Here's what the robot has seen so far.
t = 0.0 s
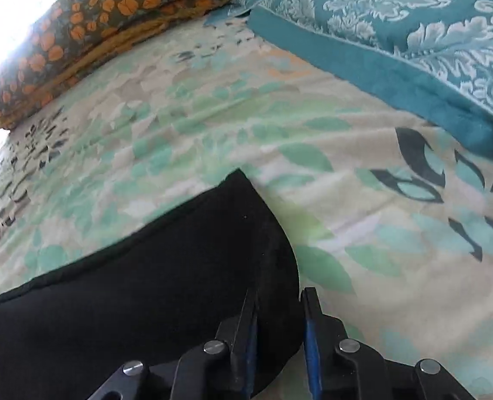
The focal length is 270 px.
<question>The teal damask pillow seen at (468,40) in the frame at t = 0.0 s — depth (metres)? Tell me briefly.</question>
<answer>Around 0.122m.</answer>
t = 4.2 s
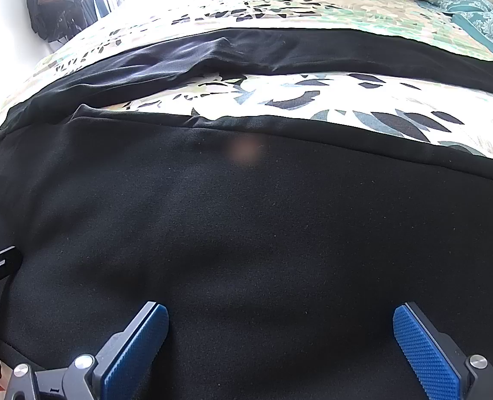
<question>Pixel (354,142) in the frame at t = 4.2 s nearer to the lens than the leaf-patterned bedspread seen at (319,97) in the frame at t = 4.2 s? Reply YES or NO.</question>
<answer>YES</answer>
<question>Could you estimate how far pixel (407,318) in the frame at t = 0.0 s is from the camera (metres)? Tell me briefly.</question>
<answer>Its depth is about 0.100m.</answer>
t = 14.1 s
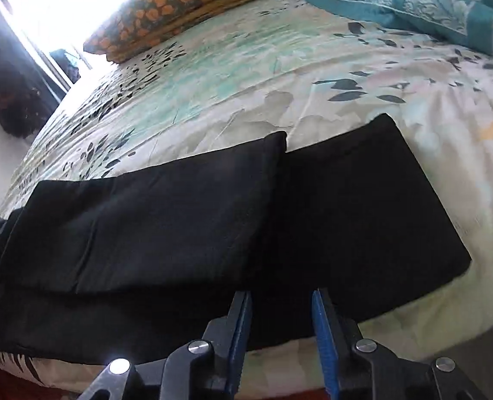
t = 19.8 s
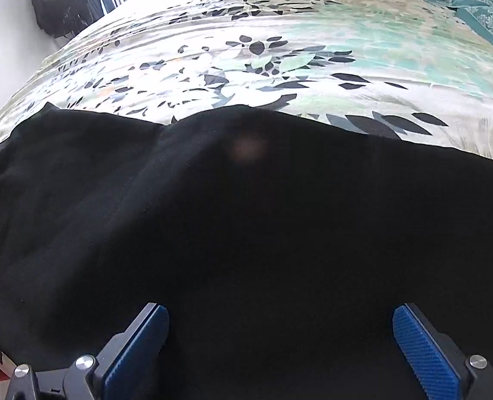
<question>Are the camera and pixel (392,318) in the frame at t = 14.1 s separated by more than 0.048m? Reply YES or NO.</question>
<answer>YES</answer>
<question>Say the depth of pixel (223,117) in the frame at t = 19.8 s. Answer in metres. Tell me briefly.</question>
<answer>Looks like 0.157m.</answer>
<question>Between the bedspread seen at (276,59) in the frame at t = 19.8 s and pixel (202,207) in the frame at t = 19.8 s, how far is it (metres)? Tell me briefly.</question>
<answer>I'd say 0.228m.</answer>
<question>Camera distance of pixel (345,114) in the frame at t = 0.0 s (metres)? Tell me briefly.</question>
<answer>Around 0.208m.</answer>
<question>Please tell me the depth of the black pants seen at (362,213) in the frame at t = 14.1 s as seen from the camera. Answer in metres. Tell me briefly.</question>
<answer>I'd estimate 0.141m.</answer>
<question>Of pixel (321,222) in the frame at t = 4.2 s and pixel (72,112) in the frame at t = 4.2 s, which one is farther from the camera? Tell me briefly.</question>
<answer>Pixel (72,112) in the frame at t = 4.2 s is further away.</answer>
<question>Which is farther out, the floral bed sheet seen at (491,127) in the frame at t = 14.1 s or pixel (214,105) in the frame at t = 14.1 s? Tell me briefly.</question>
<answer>My answer is pixel (214,105) in the frame at t = 14.1 s.</answer>
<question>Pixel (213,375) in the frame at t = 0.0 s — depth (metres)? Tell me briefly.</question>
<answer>0.064m or so.</answer>
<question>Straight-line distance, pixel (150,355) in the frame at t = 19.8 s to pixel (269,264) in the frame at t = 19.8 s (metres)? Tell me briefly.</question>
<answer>Looks like 0.066m.</answer>
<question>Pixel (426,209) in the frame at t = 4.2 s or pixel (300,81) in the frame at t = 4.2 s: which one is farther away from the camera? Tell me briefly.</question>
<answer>Pixel (300,81) in the frame at t = 4.2 s is further away.</answer>
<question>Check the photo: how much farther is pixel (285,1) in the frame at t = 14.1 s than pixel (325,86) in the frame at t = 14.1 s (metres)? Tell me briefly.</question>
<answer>About 0.419m further away.</answer>
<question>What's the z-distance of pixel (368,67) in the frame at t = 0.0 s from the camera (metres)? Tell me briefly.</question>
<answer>0.236m or so.</answer>
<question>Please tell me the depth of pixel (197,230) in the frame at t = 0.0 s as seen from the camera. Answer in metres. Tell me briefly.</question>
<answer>0.156m, roughly.</answer>
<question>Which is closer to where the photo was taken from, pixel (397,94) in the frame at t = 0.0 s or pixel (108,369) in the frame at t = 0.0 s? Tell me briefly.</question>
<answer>pixel (108,369) in the frame at t = 0.0 s</answer>
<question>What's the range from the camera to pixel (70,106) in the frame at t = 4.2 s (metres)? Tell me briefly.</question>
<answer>Roughly 0.237m.</answer>
